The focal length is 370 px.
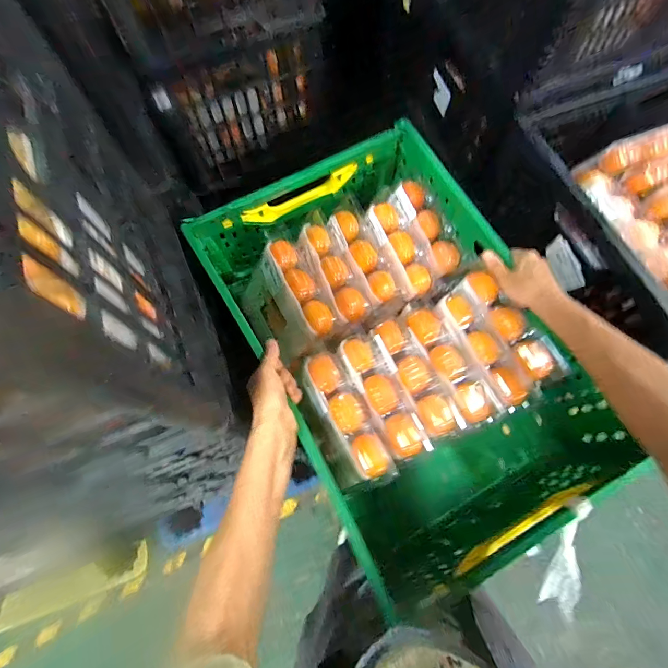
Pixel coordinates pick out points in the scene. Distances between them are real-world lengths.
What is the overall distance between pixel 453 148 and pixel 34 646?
2205 mm

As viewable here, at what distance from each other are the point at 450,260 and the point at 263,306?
1.067 feet

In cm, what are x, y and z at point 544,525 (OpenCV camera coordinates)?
(25.2, 23.0, 43.8)

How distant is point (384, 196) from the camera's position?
2.192 ft

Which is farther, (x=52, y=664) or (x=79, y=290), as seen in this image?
(x=52, y=664)

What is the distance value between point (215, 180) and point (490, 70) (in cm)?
60.8

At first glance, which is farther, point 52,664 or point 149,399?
point 52,664

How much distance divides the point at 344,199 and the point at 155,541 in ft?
4.217

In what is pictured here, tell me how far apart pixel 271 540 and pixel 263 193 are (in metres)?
0.490

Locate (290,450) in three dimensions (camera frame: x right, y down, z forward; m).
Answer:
(-0.051, 0.137, 0.428)

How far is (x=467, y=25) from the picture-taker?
2.047 feet

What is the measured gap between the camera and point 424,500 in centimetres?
65.0

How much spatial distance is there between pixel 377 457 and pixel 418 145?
49.5 cm

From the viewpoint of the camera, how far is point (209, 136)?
2.555ft

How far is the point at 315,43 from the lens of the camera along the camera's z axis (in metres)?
0.742

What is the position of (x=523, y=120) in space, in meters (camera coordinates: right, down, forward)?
(0.283, -0.319, 0.552)

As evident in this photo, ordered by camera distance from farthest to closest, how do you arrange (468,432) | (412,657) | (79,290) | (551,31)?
(468,432) → (551,31) → (412,657) → (79,290)

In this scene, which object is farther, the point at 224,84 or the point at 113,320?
the point at 224,84

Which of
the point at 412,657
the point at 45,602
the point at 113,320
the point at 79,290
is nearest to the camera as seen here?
the point at 79,290

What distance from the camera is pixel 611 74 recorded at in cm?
55.9

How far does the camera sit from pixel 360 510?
25.12 inches

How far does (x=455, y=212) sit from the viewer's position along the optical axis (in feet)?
1.927

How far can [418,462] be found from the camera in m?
0.668
